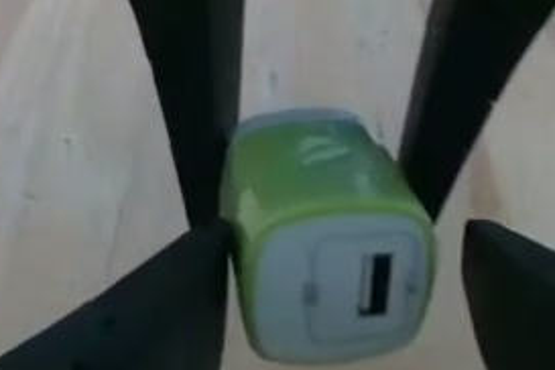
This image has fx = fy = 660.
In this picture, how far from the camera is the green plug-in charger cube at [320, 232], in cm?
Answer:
9 centimetres
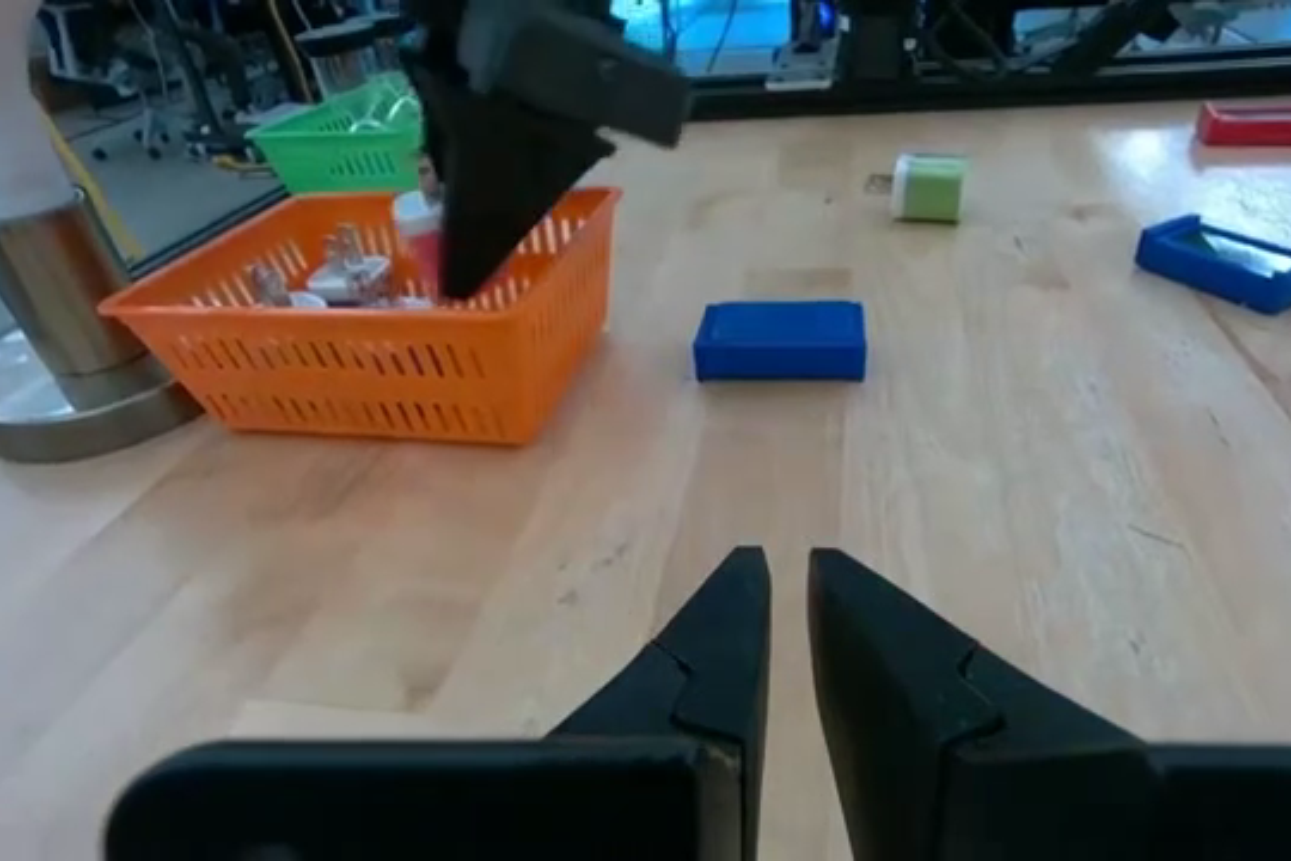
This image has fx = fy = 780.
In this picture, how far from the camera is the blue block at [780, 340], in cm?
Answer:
28 centimetres
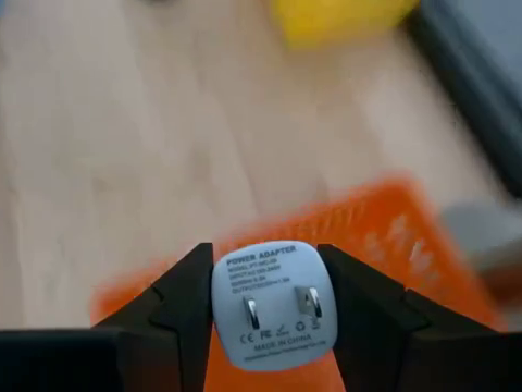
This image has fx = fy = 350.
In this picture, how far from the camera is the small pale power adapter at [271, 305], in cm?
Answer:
9 centimetres
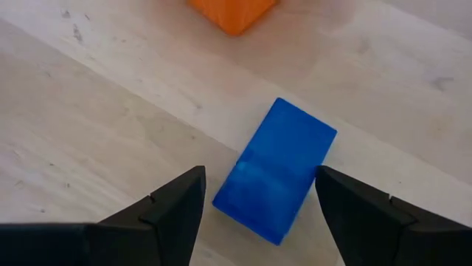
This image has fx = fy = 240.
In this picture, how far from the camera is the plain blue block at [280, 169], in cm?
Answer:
11 centimetres
